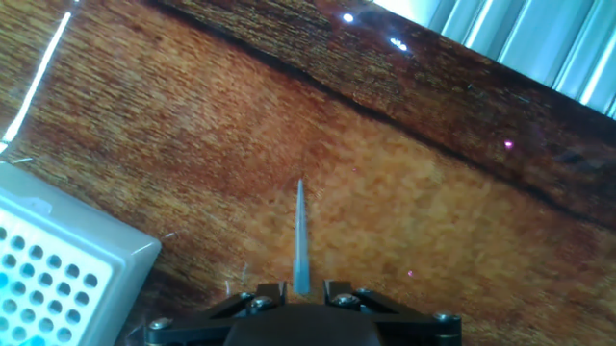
Say whether the spot at (449, 30) is located less than 13 centimetres from the camera that shot this.
Answer:
no
How distant is the spot at (449, 30) from the spot at (164, 259)? Answer in cm.
Answer:
23.1
How far does the spot at (23, 17) lie from the point of view of this shot? Answer in cm.
Answer:
27.7
Which of the spot at (76, 315) and the spot at (319, 217) is at the front, depth-wise?
Answer:
spot at (76, 315)
From this vantage point, how far off is the spot at (68, 194)? Answer in cm.
Answer:
27.6
How far into the scene is the spot at (257, 254), counting from the camera? Answer in cm.
Answer:
27.7
need distance the spot at (23, 17) to the spot at (319, 217)
Answer in cm.
Answer:
22.7
How far from the camera would you say the spot at (164, 259) is? Answer in cm.
Answer:
27.9
